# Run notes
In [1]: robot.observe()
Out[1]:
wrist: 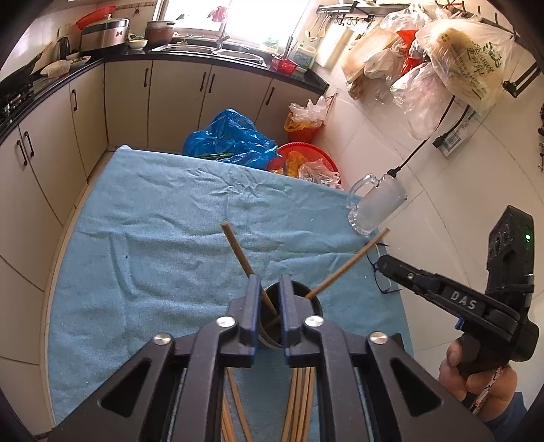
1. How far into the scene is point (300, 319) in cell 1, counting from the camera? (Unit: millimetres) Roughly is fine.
78 mm
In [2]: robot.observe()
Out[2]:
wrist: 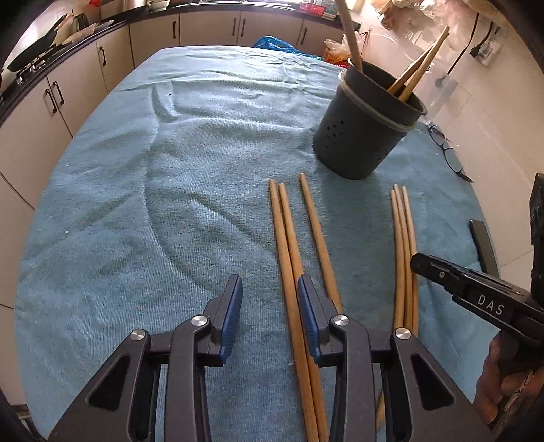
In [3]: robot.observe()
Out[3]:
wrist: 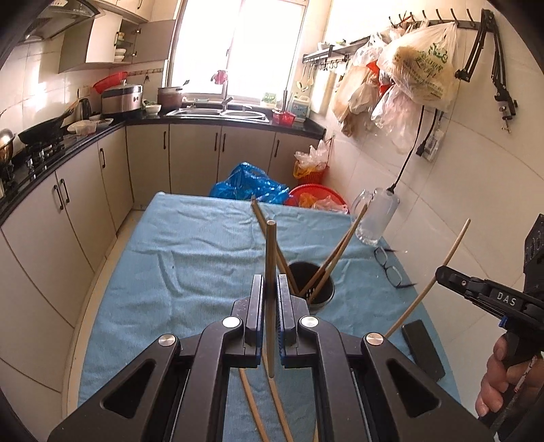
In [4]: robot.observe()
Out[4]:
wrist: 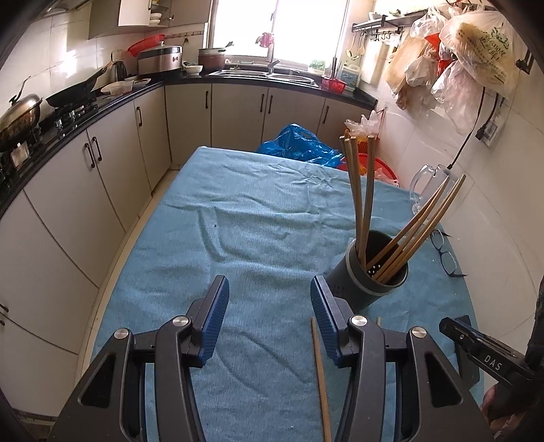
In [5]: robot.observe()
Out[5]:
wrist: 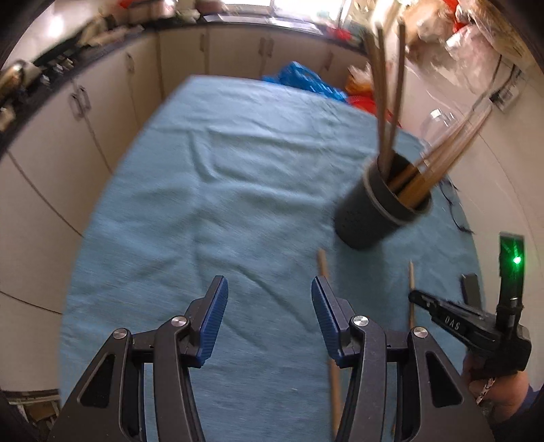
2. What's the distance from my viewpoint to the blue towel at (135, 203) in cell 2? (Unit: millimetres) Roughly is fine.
141 mm
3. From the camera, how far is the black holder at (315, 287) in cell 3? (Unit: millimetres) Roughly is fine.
315 mm
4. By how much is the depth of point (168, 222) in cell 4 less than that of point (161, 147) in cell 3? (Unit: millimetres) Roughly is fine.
921 mm
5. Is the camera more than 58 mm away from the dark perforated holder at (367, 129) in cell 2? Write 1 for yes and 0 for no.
1
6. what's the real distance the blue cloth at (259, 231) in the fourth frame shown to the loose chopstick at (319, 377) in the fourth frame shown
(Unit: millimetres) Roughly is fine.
239 mm
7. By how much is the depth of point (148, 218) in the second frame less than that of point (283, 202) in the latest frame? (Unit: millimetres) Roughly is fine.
112 mm
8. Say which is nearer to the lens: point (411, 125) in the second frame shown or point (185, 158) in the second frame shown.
Point (411, 125) in the second frame shown
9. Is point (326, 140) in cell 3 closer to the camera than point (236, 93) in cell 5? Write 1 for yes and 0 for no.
0
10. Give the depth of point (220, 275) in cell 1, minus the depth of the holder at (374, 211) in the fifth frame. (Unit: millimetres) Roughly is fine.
128 mm
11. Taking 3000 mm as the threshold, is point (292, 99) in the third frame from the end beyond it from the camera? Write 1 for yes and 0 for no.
0
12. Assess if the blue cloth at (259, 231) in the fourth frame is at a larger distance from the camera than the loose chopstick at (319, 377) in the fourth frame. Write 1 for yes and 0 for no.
1
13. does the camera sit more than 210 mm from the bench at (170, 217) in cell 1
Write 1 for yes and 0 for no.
1
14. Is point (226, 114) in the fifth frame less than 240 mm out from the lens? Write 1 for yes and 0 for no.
0
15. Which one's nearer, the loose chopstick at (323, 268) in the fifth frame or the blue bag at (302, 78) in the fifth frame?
The loose chopstick
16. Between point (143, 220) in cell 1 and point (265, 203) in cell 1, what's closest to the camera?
Point (143, 220) in cell 1
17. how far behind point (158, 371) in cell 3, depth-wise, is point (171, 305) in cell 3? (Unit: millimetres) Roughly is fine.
257 mm
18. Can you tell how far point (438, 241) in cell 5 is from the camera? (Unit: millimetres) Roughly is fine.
282 mm
